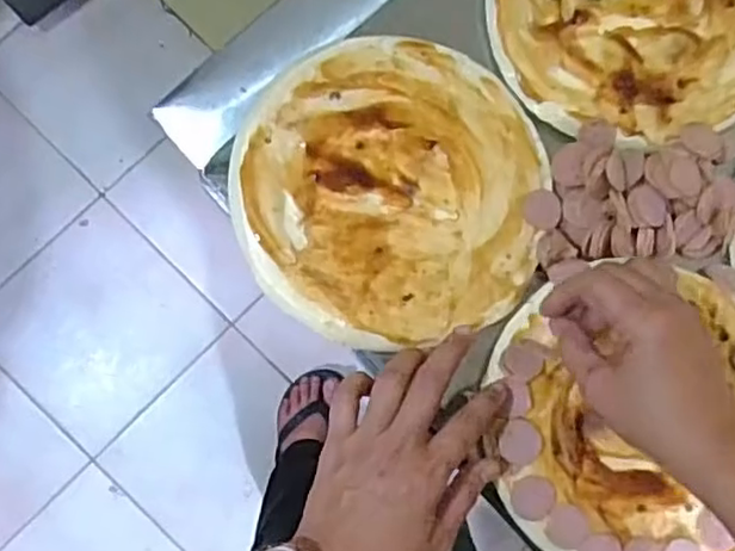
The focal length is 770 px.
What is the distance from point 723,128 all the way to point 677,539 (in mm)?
274

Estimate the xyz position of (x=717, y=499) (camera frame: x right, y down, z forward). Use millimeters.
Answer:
(172, 110, 373)

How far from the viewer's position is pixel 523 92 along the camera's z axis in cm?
51.7

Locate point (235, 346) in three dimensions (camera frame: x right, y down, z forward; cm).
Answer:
(-22.2, 11.9, 130.7)

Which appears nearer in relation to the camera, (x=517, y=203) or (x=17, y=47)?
(x=517, y=203)

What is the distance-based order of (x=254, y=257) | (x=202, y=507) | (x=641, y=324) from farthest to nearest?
(x=202, y=507) → (x=254, y=257) → (x=641, y=324)

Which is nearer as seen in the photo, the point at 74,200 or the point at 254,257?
the point at 254,257

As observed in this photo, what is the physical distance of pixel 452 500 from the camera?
1.441ft

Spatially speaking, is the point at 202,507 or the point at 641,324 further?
the point at 202,507

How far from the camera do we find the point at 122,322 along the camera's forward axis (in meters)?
1.318

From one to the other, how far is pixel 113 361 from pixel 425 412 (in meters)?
0.989

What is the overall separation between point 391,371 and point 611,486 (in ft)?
0.562

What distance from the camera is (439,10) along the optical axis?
532 millimetres

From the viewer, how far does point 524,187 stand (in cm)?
50.6

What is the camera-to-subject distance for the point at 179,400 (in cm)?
130.4

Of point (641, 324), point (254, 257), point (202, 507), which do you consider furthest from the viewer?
point (202, 507)

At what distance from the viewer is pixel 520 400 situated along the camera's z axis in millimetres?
488

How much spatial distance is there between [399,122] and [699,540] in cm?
33.5

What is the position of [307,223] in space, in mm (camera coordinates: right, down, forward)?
(-38, -33, 489)

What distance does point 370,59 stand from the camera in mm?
502

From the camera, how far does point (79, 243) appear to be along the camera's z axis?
132.9 cm

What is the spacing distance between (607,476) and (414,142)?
25.0cm

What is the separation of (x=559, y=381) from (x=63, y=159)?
1.105 m
